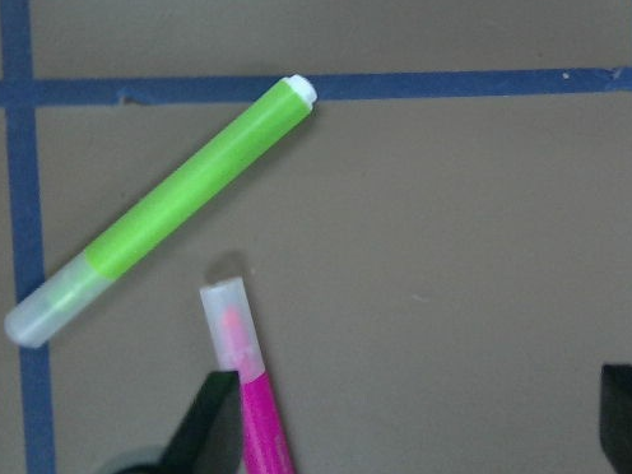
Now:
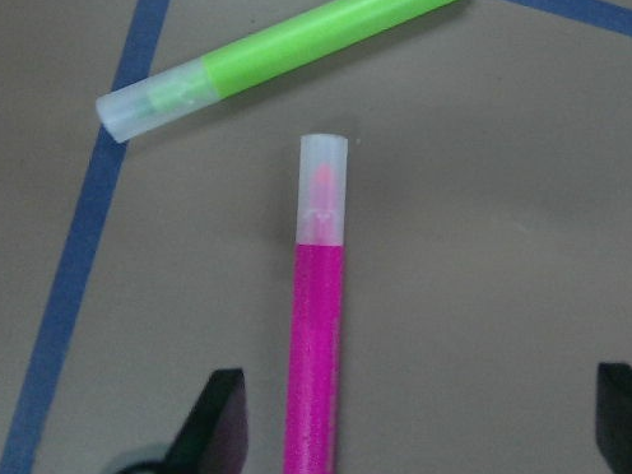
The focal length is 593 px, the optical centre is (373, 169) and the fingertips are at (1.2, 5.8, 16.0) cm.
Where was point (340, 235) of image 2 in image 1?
[261, 363]
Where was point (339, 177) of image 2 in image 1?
[244, 317]
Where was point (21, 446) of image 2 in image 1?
out of view
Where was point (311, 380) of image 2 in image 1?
out of view
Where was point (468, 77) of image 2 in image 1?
[335, 181]
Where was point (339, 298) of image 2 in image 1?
[277, 416]
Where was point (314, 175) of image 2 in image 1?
[221, 323]
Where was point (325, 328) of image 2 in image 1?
[271, 447]
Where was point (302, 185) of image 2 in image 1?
[213, 334]
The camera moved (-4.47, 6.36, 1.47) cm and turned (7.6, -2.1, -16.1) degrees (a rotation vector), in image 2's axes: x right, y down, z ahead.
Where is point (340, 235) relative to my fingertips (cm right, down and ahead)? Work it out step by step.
In image 1: (261, 363)
Lens distortion: small
With the camera's turn undone = (261, 363) rotated by (-7.6, 2.1, 16.1) degrees = (215, 413)
Disparity in y = 413 − 235 = 178 px
Pixels from centre = 413 − 169 = 244 px
Depth = (focal length × move down − pixels from centre × move ahead) / disparity = (593 × 6.36 − 244 × 1.47) / 178 = (3771.48 − 358.68) / 178 = 3412.8 / 178 = 19.2 cm
Right of the camera = (x − centre x) × depth / focal length = (340 − 373) × 19.2 / 593 = -1.1 cm
Down from the camera = (y − centre y) × depth / focal length = (235 − 169) × 19.2 / 593 = 2.1 cm
From the fingertips = (right, down, depth) − fingertips = (-1.1, 2.1, 19.2) − (1.2, 5.8, 16.0) = (-2.3, -3.7, 3.2) cm
Is that point where the fingertips would close? no
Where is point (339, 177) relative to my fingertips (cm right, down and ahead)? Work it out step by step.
In image 1: (244, 317)
Lens distortion: small
With the camera's turn undone = (244, 317) rotated by (-7.6, 2.1, 16.1) degrees = (214, 360)
Disparity in y = 360 − 177 = 183 px
Pixels from centre = 360 − 169 = 191 px
Depth = (focal length × move down − pixels from centre × move ahead) / disparity = (593 × 6.36 − 191 × 1.47) / 183 = (3771.48 − 280.77) / 183 = 3490.71 / 183 = 19.1 cm
Right of the camera = (x − centre x) × depth / focal length = (339 − 373) × 19.1 / 593 = -1.1 cm
Down from the camera = (y − centre y) × depth / focal length = (177 − 169) × 19.1 / 593 = 0.3 cm
From the fingertips = (right, down, depth) − fingertips = (-1.1, 0.3, 19.1) − (1.2, 5.8, 16.0) = (-2.3, -5.5, 3.1) cm
Is that point where the fingertips would close? no
